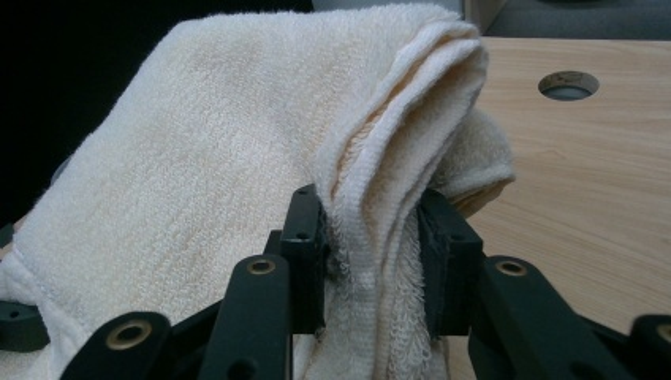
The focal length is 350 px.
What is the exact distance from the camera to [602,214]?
0.783 feet

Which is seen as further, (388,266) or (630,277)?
(630,277)

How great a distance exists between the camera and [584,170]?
265 millimetres

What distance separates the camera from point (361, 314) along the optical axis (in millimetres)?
75

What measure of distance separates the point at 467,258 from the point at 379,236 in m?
0.019

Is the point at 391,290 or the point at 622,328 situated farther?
the point at 622,328

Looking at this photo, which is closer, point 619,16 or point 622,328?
point 622,328

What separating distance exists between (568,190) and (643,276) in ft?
0.240

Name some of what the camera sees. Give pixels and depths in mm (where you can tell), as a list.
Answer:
- wooden table (587, 197): 250 mm
- towel (239, 159)

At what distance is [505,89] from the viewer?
354mm

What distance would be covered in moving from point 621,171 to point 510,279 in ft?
0.867

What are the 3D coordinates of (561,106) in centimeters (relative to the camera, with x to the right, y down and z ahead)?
(20.9, -7.7, 31.6)

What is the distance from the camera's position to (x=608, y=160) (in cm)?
26.5

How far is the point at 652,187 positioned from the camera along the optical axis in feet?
0.789

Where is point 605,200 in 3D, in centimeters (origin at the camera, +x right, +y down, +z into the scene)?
(19.4, 0.8, 24.5)

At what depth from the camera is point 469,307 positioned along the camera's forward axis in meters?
0.075

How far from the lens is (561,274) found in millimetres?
220

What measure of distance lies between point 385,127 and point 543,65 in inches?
14.69
